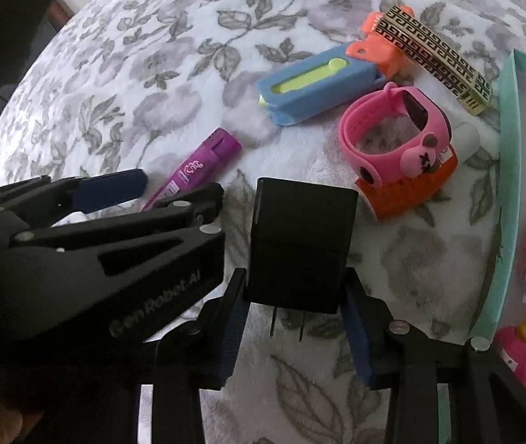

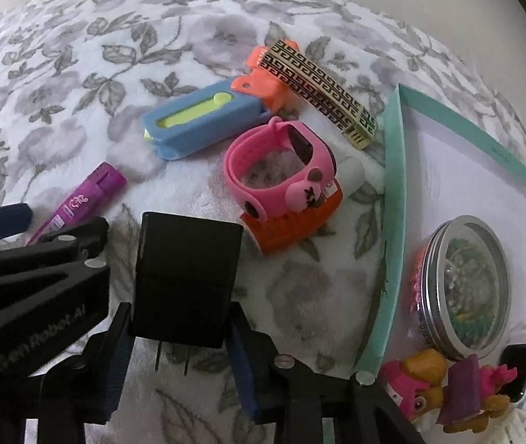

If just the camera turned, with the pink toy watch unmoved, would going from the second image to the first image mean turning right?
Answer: no
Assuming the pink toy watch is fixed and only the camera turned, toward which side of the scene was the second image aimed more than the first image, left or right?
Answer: right
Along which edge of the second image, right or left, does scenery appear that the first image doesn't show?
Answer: right
